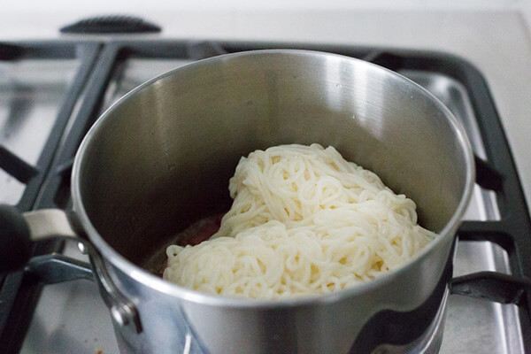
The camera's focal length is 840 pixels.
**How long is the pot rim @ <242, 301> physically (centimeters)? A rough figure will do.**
About 16 centimeters

